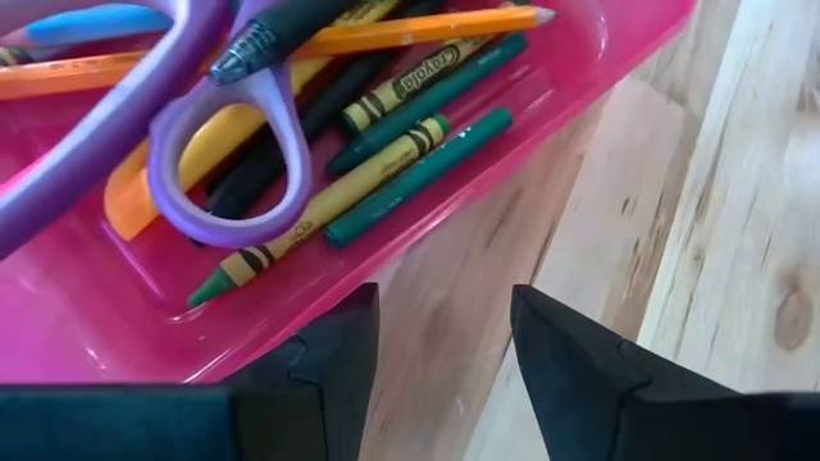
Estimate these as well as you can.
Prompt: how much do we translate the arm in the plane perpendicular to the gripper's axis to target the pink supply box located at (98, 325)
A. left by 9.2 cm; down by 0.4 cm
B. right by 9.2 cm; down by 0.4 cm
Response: A

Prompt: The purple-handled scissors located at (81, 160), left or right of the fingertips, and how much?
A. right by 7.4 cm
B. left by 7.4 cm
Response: B

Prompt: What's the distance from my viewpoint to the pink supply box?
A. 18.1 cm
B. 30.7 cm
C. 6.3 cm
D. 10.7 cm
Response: D

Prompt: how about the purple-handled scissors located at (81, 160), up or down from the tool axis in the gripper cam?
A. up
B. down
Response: A

